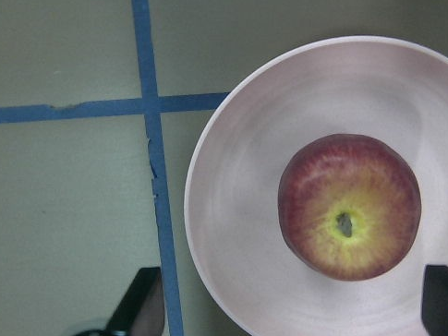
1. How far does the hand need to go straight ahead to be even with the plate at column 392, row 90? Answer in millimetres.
110 millimetres
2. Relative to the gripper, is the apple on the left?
no
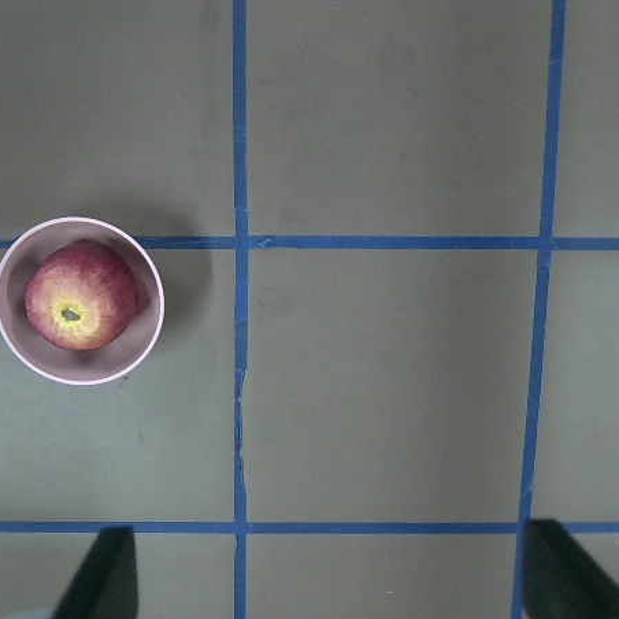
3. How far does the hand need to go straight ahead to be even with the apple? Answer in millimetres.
288 millimetres
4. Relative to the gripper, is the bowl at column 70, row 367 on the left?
yes
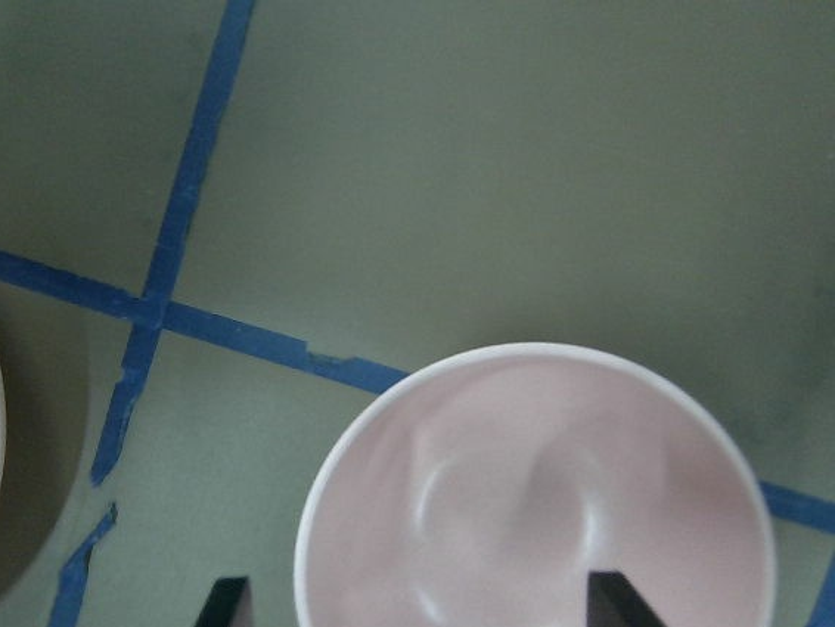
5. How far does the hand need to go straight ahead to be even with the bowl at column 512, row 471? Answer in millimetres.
69 millimetres
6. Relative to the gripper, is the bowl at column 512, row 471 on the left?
no
